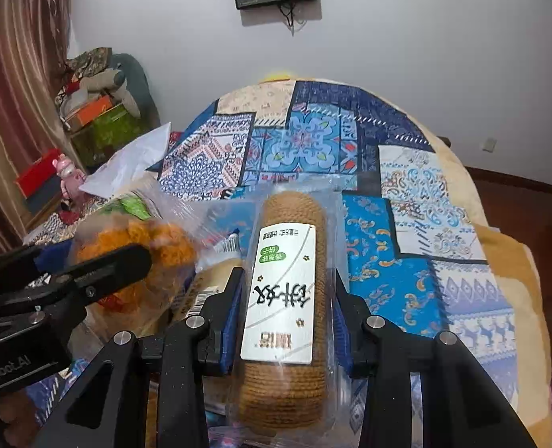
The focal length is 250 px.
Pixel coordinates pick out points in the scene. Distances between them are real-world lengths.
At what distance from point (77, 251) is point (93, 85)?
1.730m

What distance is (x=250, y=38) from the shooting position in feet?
3.318

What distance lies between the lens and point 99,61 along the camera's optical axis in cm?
110.9

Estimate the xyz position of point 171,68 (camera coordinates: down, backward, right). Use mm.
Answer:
(-957, -1208, -654)

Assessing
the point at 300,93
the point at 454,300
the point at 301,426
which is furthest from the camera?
the point at 300,93

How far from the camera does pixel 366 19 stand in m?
0.799

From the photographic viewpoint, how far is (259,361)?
0.248 ft

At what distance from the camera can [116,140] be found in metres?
1.233

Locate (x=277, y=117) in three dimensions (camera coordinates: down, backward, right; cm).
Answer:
(-19.7, -42.8, 0.3)

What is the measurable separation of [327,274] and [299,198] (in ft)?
0.133

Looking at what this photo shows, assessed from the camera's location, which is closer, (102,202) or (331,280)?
(331,280)

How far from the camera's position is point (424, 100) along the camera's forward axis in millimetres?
996

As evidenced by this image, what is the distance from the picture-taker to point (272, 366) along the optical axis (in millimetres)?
74

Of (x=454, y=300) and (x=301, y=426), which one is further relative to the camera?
(x=454, y=300)

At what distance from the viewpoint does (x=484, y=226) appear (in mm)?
235

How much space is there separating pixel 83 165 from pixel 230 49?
4.028 feet

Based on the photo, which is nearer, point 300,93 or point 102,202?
point 300,93

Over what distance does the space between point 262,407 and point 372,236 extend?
0.705 ft

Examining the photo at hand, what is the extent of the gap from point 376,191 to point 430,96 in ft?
3.559

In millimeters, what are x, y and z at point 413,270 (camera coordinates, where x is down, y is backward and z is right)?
(45, -202, 128)

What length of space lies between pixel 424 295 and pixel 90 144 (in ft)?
5.659

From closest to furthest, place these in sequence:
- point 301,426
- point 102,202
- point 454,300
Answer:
1. point 301,426
2. point 454,300
3. point 102,202

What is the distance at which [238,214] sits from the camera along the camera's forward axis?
20.4cm
